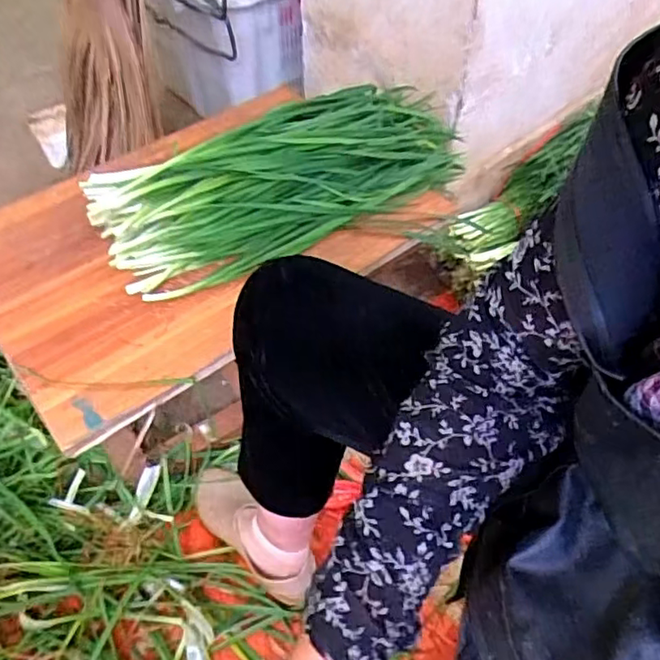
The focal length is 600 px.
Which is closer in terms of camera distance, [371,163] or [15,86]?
[371,163]

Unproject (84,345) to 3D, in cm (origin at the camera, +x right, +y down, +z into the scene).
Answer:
(-25.8, 1.6, 63.3)

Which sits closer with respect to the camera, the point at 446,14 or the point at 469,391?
the point at 469,391

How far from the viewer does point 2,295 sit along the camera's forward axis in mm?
670

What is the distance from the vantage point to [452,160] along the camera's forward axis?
807 mm

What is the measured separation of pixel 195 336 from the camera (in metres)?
0.644

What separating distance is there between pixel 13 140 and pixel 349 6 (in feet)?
2.501

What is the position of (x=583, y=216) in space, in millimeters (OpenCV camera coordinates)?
(108, -48, 256)

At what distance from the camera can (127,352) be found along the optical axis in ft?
2.071

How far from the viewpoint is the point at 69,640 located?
69.0cm

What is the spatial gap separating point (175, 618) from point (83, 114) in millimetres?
855

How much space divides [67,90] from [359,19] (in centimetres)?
55.3

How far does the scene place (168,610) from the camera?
71.5cm

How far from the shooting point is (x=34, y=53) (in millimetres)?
1361

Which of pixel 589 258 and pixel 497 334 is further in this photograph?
pixel 497 334

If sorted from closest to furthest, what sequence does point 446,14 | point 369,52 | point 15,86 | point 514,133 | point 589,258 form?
point 589,258 < point 446,14 < point 369,52 < point 514,133 < point 15,86

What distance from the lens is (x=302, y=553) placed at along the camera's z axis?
0.687 m

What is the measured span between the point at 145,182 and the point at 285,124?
0.605 ft

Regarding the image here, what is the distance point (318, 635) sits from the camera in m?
0.302

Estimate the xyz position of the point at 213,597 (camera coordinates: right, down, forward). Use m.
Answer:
(-0.143, 0.329, 0.739)

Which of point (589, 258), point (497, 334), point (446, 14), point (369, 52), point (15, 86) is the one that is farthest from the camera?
point (15, 86)

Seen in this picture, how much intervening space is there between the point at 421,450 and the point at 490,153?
810 mm

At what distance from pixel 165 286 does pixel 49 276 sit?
5.26 inches
